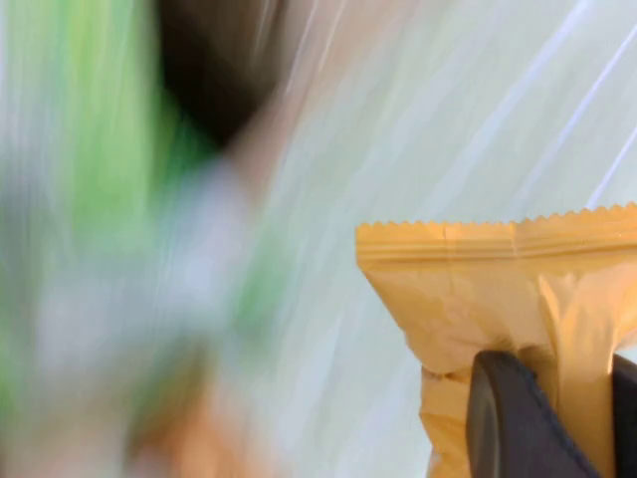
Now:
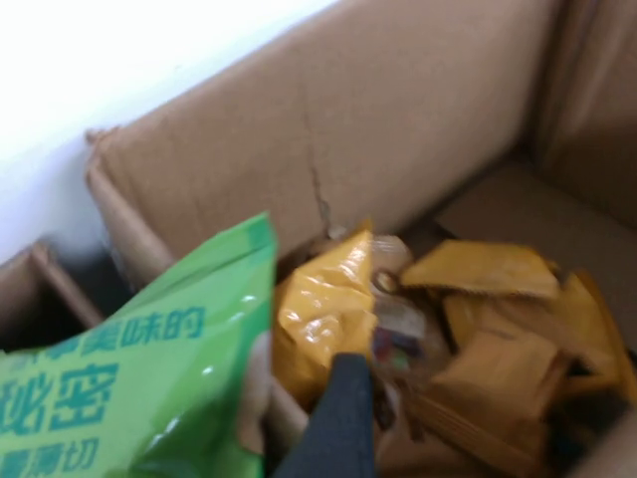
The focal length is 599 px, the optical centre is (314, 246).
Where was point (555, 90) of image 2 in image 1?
out of view
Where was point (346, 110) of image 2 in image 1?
out of view
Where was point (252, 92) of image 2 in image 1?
out of view
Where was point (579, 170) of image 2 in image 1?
out of view
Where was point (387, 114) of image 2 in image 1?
out of view
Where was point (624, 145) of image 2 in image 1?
out of view
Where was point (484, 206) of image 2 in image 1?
out of view
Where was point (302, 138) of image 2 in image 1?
out of view
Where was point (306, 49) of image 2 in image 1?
out of view
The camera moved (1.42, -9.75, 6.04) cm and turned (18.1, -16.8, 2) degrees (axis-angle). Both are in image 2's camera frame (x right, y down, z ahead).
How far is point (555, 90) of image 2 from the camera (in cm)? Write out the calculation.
Same point in image 1: out of view, so can't triangulate
Estimated depth ≈ 36.6 cm
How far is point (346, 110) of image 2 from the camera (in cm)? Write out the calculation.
Same point in image 1: out of view, so can't triangulate
Estimated depth ≈ 26.1 cm
